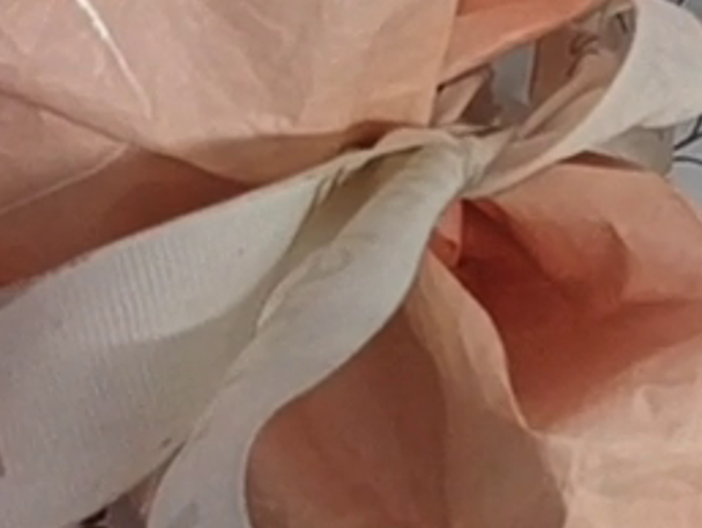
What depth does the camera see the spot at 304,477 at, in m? Approximately 0.133 meters
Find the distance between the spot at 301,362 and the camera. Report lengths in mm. Approximately 94 millimeters
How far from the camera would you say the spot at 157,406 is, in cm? Approximately 9.7 centimeters
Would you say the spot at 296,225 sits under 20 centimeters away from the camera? Yep
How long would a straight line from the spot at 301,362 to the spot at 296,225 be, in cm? Approximately 1.8 centimeters
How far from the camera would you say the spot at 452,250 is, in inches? Approximately 5.6 inches
